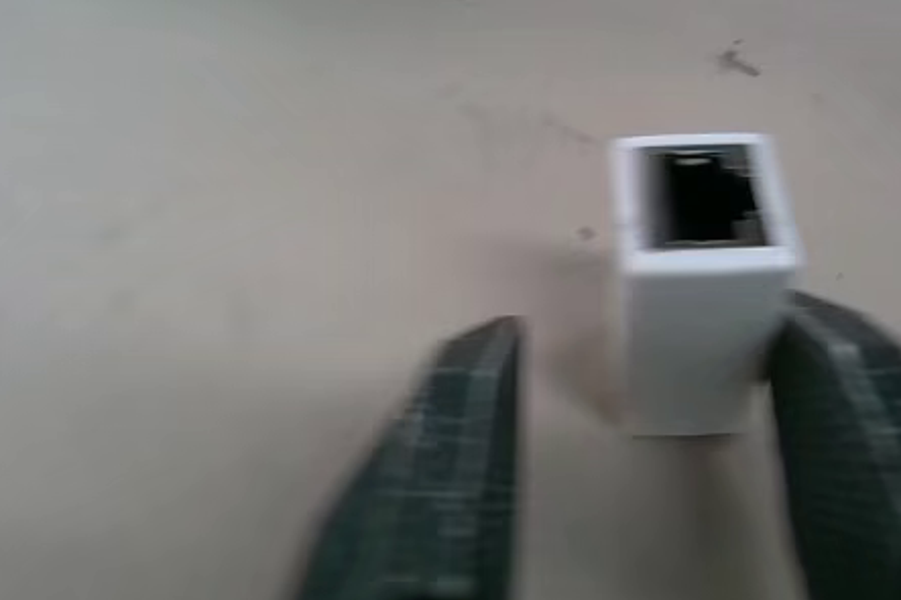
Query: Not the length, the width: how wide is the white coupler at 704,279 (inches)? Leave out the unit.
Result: 0.7
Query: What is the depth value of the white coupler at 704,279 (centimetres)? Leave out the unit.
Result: 8.0
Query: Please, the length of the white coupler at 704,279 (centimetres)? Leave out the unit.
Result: 3.7
